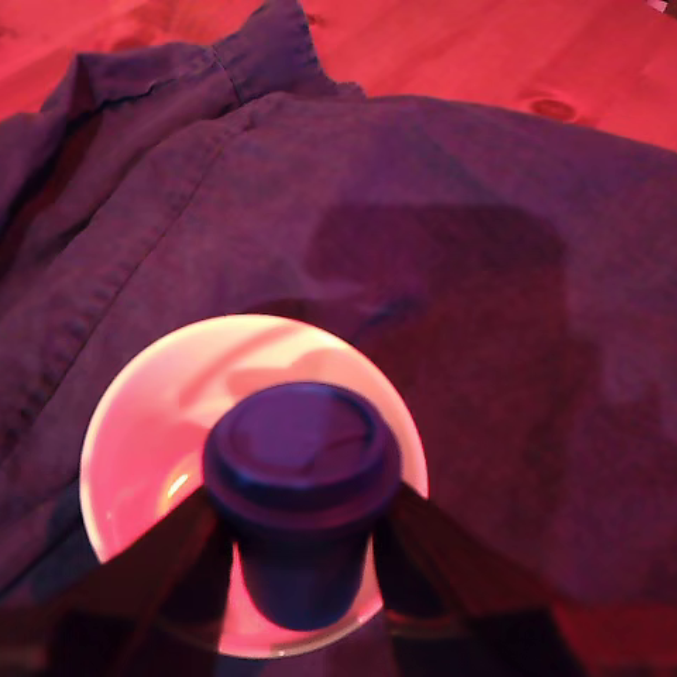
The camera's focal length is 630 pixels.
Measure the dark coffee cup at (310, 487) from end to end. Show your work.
True size ~ 4.2 cm
Endpoints: (270, 388), (355, 597)
Apparent size = sqrt((355 - 270)**2 + (597 - 388)**2) = 226 px
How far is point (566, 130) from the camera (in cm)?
28.4
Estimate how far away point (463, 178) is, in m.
0.27
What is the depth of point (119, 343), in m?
0.21
